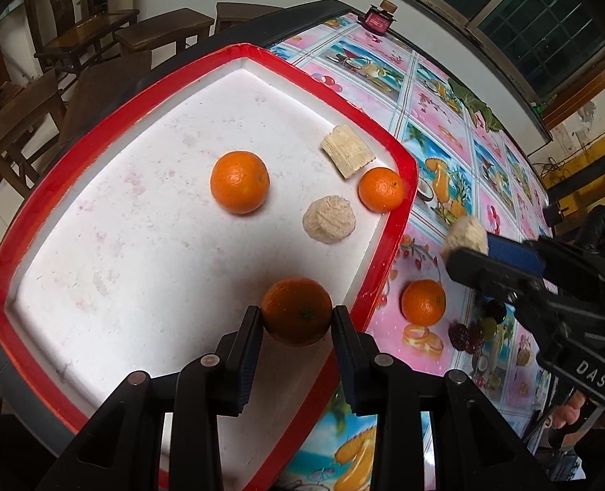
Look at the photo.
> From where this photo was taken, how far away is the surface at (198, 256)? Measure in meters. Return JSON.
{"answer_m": 0.138}
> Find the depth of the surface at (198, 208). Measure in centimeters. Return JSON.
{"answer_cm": 14.6}
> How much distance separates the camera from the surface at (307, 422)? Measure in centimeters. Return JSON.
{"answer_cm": 11.2}
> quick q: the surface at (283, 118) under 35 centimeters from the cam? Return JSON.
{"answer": true}
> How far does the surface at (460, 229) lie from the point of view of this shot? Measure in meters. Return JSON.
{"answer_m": 0.108}
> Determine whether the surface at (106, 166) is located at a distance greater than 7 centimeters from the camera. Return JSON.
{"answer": true}
